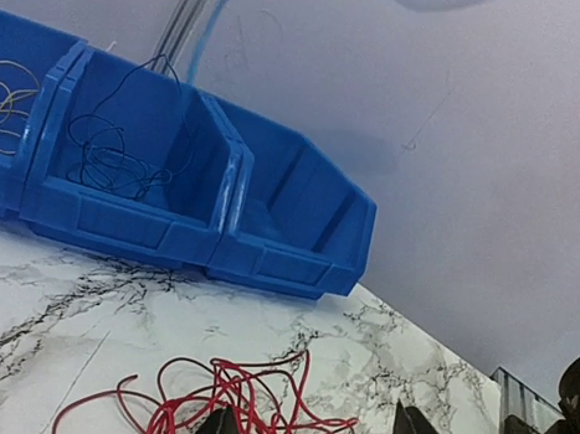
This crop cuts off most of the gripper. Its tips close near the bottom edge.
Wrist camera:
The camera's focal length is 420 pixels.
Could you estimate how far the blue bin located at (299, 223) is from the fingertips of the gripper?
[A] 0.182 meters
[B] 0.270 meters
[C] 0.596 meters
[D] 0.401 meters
D
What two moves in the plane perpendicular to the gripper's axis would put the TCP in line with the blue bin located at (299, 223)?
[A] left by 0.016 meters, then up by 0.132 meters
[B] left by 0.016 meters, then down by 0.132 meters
B
